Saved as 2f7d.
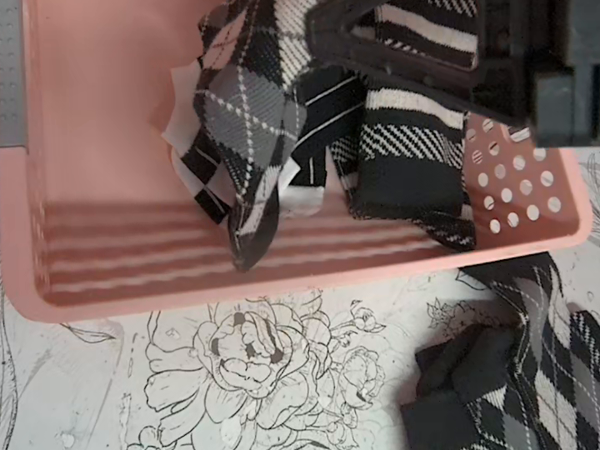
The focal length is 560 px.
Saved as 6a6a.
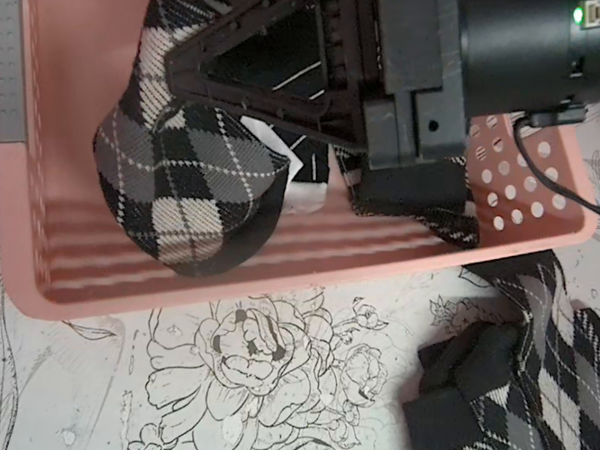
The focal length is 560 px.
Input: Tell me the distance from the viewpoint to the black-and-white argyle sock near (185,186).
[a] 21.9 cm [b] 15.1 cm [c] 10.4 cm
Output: a
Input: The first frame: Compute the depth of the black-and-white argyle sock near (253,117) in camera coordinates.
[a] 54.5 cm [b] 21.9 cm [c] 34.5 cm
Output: b
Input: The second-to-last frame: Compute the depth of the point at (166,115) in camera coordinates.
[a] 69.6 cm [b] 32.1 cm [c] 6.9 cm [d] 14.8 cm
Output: b
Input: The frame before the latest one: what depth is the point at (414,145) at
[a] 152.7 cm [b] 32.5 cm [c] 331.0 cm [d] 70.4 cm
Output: b
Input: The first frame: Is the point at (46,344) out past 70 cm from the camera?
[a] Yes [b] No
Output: b
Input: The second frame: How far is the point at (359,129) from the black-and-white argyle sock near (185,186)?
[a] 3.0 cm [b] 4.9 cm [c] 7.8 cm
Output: c
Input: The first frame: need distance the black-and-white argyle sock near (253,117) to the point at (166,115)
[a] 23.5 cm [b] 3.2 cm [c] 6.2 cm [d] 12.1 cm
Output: d
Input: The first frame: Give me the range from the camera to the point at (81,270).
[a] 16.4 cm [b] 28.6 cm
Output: b
